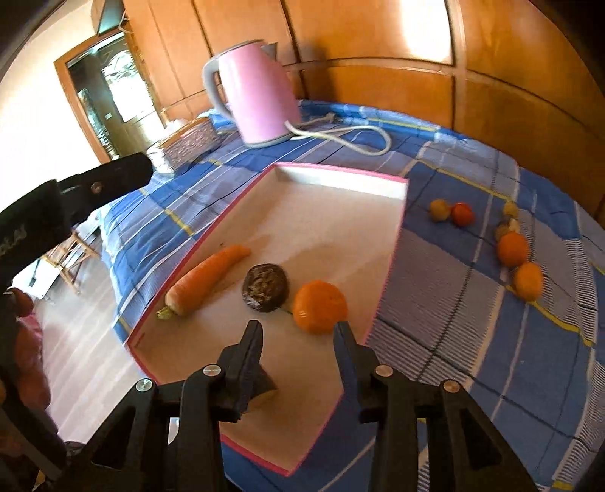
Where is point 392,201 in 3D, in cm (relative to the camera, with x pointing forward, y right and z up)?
(25.4, 11.3, 7.4)

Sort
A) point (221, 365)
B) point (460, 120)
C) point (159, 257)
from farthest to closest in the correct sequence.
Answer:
1. point (460, 120)
2. point (159, 257)
3. point (221, 365)

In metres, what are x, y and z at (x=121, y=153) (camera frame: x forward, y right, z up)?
(2.799, -3.019, 1.892)

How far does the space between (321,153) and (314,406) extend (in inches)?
14.54

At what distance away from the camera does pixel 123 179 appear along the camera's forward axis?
0.261ft

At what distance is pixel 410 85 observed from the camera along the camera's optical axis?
0.32 meters

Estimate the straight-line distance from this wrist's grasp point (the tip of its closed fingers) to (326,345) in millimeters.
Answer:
54

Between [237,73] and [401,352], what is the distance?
508 mm

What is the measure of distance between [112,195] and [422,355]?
0.716ft

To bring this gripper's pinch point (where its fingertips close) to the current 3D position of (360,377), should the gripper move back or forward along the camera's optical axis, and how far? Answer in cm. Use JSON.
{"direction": "back", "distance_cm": 5.5}

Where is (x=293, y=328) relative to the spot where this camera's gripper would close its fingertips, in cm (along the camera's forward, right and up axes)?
(5.6, -0.4, -1.6)

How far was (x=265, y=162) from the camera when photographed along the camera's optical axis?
15.49 inches

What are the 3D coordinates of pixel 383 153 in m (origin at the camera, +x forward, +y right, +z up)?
(0.330, 0.141, 0.181)

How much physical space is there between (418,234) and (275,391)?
205 mm

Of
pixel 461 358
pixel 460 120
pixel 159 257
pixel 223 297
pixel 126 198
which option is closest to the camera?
pixel 461 358

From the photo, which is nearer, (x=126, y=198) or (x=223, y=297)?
(x=223, y=297)

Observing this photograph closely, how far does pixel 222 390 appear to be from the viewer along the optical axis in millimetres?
69

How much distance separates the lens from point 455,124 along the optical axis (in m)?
0.32

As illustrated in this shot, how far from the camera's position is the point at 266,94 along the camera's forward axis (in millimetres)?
365

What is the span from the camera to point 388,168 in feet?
0.99

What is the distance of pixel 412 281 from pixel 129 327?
0.33 metres

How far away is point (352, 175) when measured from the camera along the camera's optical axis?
0.877 feet

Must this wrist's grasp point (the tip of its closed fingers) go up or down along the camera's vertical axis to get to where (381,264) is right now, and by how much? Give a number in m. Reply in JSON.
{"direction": "up", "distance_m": 0.036}

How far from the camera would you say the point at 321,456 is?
12.0 cm

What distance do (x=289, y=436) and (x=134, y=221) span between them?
1.576ft

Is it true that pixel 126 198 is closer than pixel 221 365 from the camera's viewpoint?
No

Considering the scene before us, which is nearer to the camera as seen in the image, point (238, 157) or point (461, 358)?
point (461, 358)
